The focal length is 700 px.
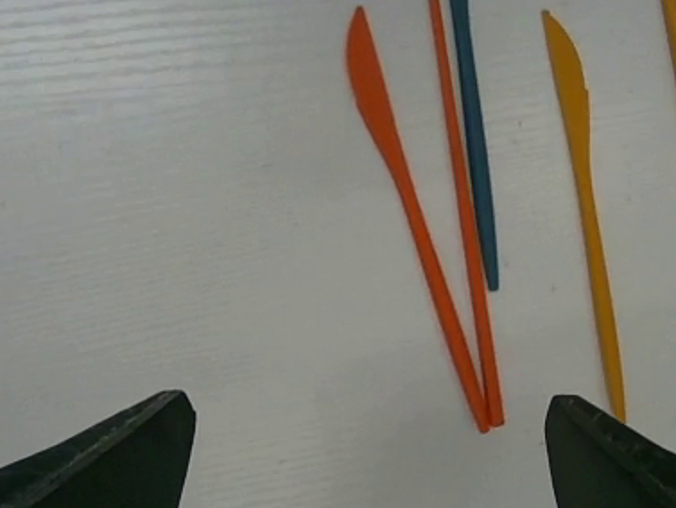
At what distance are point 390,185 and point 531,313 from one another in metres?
0.09

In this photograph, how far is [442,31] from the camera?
0.975 feet

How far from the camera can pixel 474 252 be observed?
0.996 feet

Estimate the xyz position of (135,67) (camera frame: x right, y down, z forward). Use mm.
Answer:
(-78, -71, 286)

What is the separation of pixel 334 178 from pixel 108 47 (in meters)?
0.10

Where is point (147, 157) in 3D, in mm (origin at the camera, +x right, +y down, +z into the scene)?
(-74, -38, 288)

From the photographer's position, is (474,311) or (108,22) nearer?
(108,22)

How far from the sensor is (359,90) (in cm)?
29.6

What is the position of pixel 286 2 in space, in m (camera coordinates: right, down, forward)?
(-0.020, -0.099, 0.291)

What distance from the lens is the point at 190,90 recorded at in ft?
0.95

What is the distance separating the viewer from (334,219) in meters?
0.30

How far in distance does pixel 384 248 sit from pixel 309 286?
0.04 meters

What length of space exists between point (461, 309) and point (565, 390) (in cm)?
6.5

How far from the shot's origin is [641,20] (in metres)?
0.31

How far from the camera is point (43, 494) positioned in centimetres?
8.9

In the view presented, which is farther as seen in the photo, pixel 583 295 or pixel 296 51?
pixel 583 295

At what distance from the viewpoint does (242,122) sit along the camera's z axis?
11.49 inches

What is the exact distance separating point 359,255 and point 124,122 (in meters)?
0.11

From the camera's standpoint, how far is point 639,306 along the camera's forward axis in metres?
0.32

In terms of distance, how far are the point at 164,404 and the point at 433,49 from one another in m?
0.21
